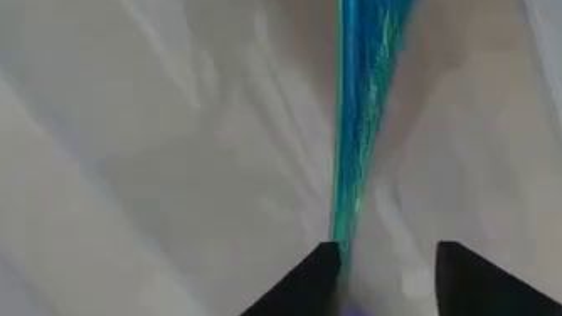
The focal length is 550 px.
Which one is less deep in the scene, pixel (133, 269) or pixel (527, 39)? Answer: Pixel (527, 39)
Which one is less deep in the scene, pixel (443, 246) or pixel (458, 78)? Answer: Pixel (443, 246)
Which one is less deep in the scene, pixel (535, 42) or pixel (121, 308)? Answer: Pixel (535, 42)
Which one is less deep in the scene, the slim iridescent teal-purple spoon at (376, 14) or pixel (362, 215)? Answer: The slim iridescent teal-purple spoon at (376, 14)
